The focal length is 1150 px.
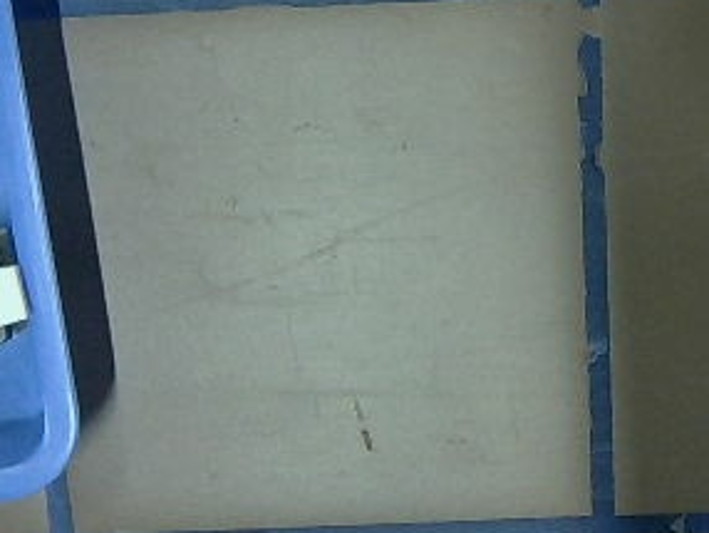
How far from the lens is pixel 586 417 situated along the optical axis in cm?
50.5

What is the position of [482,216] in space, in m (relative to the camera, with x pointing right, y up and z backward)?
(0.054, 0.021, -0.488)

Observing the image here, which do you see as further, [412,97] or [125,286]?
[125,286]

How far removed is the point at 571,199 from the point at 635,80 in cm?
5.8

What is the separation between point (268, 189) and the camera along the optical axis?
19.64 inches

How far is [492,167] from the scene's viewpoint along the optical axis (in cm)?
48.1

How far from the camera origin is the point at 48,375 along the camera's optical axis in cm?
51.4

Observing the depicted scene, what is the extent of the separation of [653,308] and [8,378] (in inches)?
11.22

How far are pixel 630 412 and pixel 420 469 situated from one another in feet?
0.318

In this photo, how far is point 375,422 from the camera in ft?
1.710

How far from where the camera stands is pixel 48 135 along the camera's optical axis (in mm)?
507

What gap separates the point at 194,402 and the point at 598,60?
232 millimetres

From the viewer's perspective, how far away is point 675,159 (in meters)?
0.468

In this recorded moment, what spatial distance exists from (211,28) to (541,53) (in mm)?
138

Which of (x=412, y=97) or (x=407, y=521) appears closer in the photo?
(x=412, y=97)

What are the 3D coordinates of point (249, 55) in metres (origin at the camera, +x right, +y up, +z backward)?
(-0.044, 0.088, -0.484)

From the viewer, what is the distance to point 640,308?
48.8 centimetres

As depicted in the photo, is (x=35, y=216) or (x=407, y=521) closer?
(x=35, y=216)

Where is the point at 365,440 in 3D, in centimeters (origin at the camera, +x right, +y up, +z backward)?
(0.6, -7.6, -52.4)

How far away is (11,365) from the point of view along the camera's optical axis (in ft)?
1.774

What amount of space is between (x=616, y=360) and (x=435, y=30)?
163 millimetres
